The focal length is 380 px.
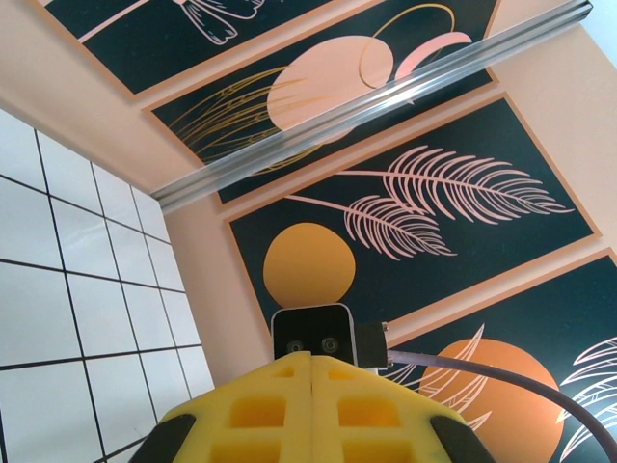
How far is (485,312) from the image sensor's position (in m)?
0.668

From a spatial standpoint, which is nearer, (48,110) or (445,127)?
(48,110)

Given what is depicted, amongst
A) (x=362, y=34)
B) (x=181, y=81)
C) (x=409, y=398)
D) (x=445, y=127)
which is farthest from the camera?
(x=445, y=127)

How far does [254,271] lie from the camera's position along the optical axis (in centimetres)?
75.9

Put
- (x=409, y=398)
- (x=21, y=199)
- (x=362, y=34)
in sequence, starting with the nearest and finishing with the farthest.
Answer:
(x=409, y=398) → (x=21, y=199) → (x=362, y=34)

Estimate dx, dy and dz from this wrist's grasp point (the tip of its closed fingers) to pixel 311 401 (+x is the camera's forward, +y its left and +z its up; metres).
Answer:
(-0.025, 0.000, 0.004)

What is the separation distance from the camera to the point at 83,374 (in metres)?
0.387

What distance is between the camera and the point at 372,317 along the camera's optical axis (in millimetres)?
700

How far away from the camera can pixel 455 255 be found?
0.700 m

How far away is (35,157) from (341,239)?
50.1 centimetres

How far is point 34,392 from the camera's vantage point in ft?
1.071

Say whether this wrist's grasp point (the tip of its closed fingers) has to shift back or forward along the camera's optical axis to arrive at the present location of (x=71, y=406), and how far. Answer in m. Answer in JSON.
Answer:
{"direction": "forward", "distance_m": 0.263}

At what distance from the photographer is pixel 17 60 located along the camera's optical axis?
431mm

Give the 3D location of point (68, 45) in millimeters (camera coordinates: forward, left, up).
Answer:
(441, 278, 219)

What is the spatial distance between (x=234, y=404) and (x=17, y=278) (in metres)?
0.390

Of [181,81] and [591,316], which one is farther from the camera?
[591,316]

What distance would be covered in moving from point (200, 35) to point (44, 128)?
243 mm

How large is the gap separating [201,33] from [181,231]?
1.347 feet

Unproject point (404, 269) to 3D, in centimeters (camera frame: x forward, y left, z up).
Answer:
(71.0, -18.2, -6.7)

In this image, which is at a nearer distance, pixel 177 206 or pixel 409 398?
pixel 409 398

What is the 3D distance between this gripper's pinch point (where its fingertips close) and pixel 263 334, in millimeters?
657

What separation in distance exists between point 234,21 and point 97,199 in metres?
0.315

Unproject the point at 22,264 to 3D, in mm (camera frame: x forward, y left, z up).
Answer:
(372, 280, -31)

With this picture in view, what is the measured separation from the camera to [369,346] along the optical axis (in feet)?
0.644

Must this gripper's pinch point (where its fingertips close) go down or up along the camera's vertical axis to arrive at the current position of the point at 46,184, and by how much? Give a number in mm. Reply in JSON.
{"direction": "up", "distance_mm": 93}

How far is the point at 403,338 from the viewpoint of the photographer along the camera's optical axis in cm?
68.2

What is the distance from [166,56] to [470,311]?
63.0 cm
